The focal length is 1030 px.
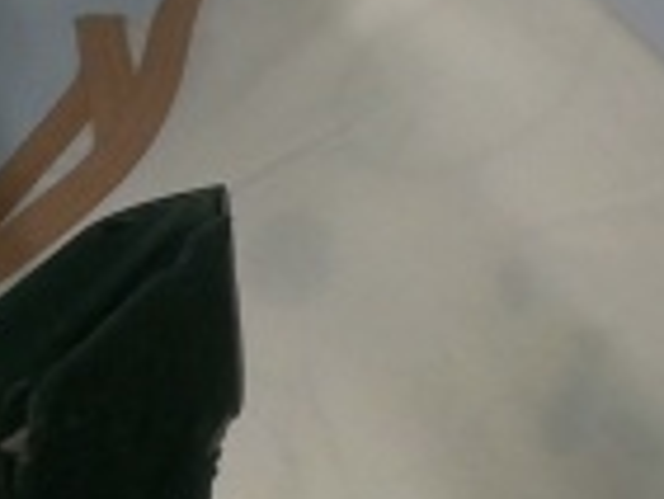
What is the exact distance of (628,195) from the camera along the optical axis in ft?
0.70

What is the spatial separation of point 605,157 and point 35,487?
0.572 feet

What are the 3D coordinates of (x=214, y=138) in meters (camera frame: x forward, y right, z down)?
(0.257, -0.027, -0.027)

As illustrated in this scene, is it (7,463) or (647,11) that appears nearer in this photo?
(7,463)

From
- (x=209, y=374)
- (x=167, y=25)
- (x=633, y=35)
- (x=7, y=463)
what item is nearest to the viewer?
(x=7, y=463)

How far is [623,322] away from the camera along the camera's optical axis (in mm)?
198

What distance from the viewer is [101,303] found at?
78mm

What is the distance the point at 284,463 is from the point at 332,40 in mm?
112

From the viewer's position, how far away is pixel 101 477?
0.246ft

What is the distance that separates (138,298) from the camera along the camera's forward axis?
0.261 ft

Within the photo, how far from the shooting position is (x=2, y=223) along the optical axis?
26.1cm

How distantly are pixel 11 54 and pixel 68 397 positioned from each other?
244 millimetres

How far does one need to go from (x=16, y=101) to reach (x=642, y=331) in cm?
17.6

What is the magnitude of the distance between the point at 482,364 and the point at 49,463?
14.2 cm

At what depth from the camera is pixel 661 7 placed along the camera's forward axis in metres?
0.24

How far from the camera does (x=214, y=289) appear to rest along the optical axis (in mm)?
91

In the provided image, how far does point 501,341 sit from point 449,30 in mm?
89

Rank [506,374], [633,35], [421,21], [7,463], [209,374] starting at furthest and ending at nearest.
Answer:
[421,21]
[633,35]
[506,374]
[209,374]
[7,463]

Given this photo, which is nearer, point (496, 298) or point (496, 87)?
point (496, 298)

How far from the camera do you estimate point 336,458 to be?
0.664 feet

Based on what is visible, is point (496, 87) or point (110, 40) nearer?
point (496, 87)

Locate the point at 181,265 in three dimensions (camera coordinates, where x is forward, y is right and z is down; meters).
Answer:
(0.086, -0.011, 0.001)

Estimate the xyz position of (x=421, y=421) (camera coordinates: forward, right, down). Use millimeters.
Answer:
(201, 18, 33)
